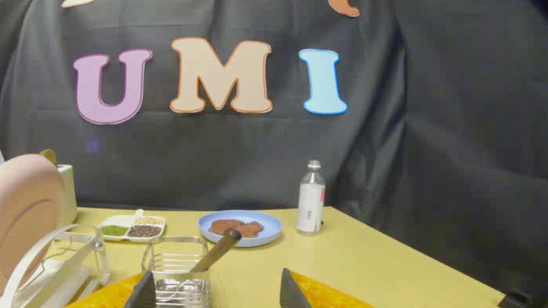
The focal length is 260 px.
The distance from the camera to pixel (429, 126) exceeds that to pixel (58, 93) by 11.3 inches.
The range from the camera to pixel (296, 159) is 38.6 inches.
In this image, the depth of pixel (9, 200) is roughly 4.8 inches.
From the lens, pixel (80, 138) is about 28.5 inches away.
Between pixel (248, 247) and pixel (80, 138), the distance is 28.6 inches.
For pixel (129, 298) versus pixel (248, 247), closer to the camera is pixel (129, 298).
